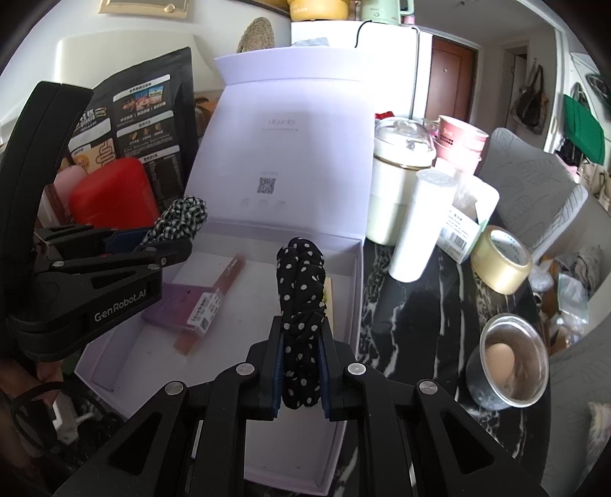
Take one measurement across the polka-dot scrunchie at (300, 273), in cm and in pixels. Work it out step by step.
Real span ≈ 1.8 cm
Edges: (282, 323), (321, 323)
Apparent span = 321 − 282 = 39 px
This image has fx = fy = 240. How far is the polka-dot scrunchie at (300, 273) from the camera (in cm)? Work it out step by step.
Depth = focal length × real span ÷ apparent span = 240 × 1.8 ÷ 39 = 11.1 cm
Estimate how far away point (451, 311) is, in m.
0.232
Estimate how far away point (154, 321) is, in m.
0.202
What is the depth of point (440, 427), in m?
0.044
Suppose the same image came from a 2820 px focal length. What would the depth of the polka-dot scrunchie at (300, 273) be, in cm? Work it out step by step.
Depth = focal length × real span ÷ apparent span = 2820 × 1.8 ÷ 39 = 130.2 cm
